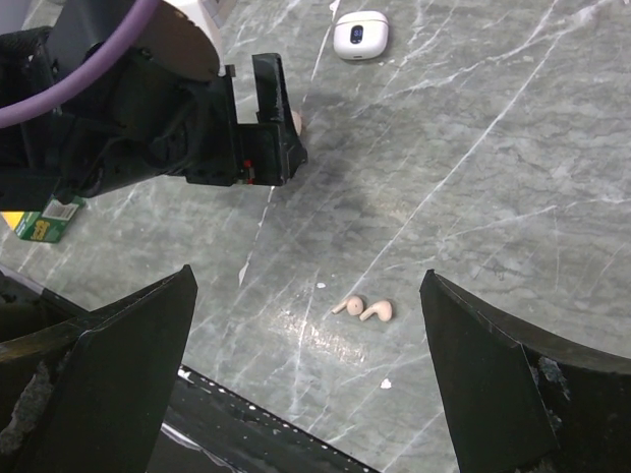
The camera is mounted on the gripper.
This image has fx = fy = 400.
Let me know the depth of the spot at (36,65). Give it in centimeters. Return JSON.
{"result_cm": 20.8}
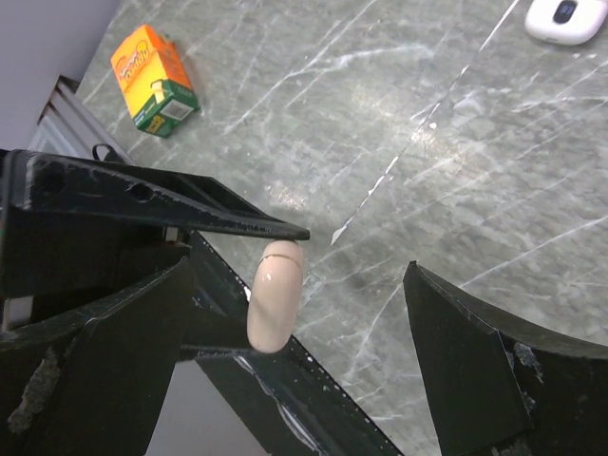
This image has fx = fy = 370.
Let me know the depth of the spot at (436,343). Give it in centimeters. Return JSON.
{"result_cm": 11.1}
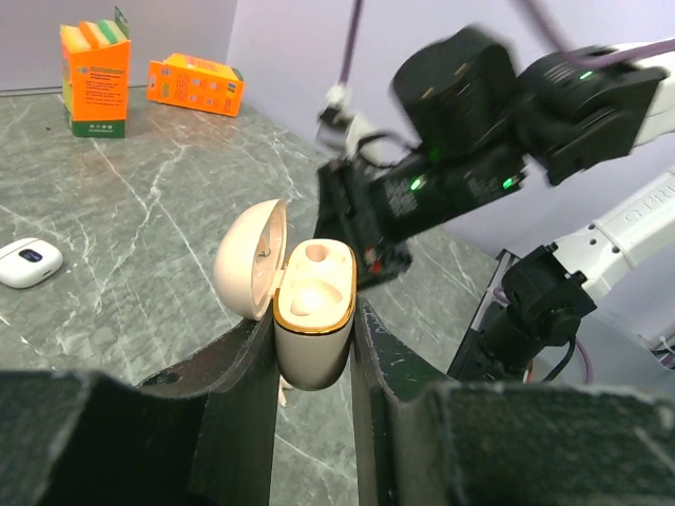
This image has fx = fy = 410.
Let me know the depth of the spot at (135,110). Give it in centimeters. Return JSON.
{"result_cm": 68.4}
